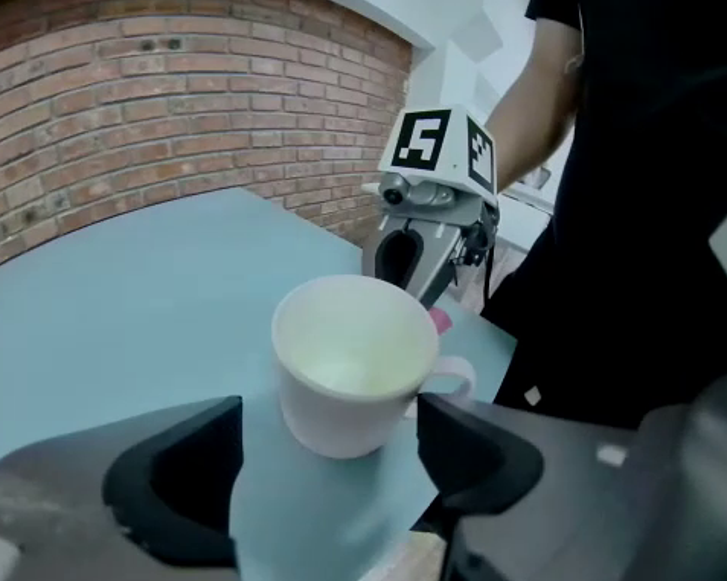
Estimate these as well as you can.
the spot at pixel [451, 246] camera depth (millimeters) = 177
the spot at pixel [253, 421] / the spot at pixel [342, 80] distance (millimeters) = 1043
measured depth of the spot at pixel [142, 275] (millimeters) = 238
estimated depth of the spot at pixel [253, 421] (millimeters) = 145
